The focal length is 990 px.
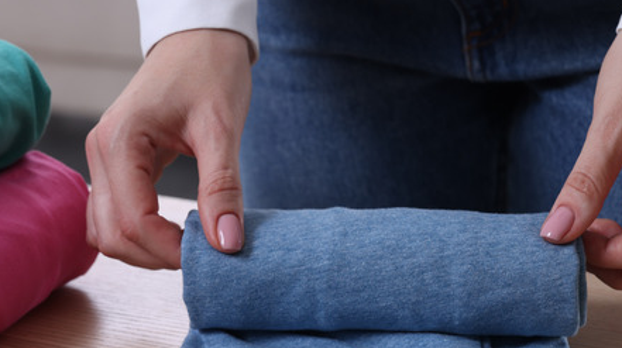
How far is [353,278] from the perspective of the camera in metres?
0.55

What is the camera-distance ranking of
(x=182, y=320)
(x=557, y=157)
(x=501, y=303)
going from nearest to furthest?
(x=501, y=303)
(x=182, y=320)
(x=557, y=157)

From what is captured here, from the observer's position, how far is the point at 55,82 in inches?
79.4

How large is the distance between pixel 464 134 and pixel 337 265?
38 cm

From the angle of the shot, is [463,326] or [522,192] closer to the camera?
[463,326]

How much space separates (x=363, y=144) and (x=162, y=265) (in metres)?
0.32

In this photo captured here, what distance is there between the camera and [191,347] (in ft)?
1.89

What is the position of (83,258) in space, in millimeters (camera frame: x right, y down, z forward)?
(-158, 59, 681)

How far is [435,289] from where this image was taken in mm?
553

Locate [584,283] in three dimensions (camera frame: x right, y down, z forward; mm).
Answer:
(157, 63, 568)

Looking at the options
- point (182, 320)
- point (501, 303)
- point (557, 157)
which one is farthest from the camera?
point (557, 157)

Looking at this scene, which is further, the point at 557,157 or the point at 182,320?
the point at 557,157

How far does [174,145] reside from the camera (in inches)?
24.8

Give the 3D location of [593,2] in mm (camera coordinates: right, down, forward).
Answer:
(216, -132, 764)

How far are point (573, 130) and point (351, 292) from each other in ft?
1.13

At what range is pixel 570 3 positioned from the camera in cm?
77

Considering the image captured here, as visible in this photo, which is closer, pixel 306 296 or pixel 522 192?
pixel 306 296

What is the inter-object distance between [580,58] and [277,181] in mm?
302

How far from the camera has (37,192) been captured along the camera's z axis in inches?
26.5

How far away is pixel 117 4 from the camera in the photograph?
6.19 ft

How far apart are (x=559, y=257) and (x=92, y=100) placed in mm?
1596

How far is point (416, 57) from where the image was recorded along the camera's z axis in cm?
84

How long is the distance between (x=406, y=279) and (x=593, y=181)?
12 cm
